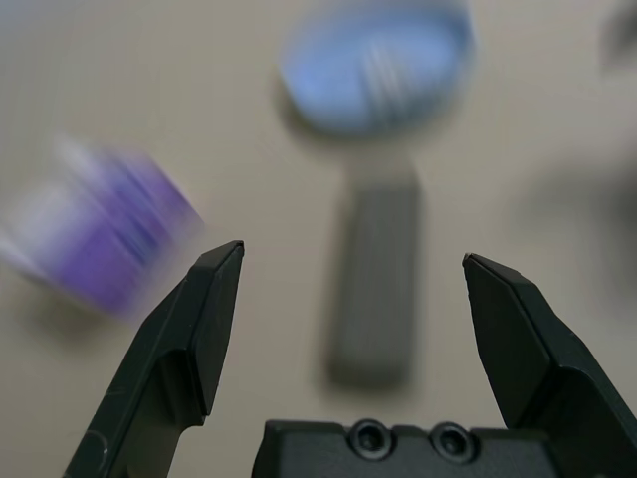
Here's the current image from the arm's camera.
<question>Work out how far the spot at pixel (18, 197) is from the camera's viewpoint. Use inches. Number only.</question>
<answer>18.0</answer>
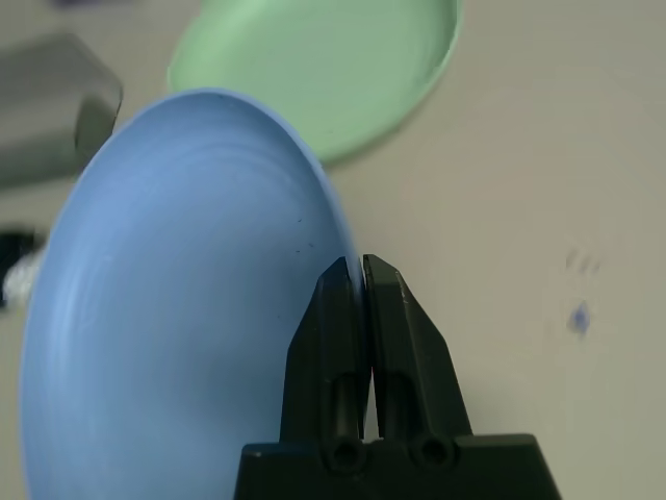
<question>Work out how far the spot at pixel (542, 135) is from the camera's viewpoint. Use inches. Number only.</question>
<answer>8.0</answer>
